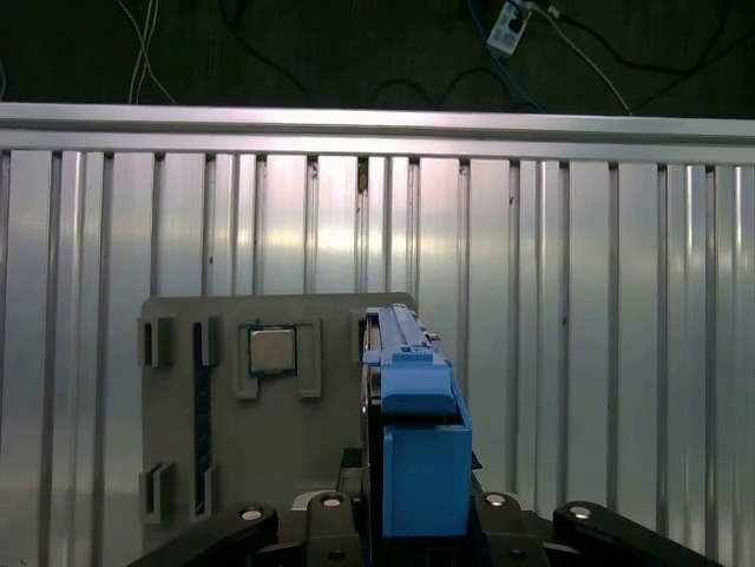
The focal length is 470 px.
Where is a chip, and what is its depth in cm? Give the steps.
Location: (271, 352)
Edges: (272, 326), (272, 373)
Span in the image = 373 − 326 = 47 px
Real span ≈ 3.5 cm
Depth = focal length × real span / span in the image = 470 × 3.5 / 47 = 35.0 cm
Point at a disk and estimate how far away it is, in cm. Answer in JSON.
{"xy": [420, 473], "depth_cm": 11.0}
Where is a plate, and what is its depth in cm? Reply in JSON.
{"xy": [284, 450], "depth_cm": 35.3}
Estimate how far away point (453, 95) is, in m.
1.227
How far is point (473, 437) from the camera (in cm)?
36.4
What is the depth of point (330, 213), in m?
0.368
